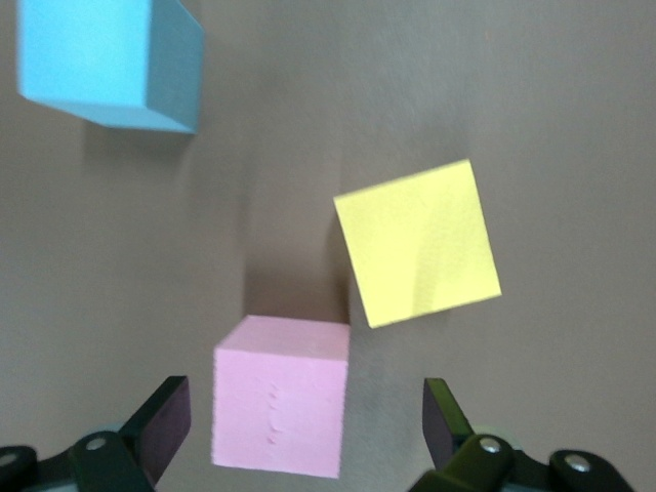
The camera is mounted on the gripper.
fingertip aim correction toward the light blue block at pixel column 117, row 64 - left by 3 inches, then up by 6 inches
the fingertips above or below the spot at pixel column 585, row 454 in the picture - above
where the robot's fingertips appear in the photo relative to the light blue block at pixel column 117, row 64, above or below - below
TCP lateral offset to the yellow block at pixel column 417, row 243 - right by 2 inches
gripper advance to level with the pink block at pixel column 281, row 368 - 1 inch
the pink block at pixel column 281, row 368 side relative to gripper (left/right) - left
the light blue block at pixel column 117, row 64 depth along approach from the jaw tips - 1 inch
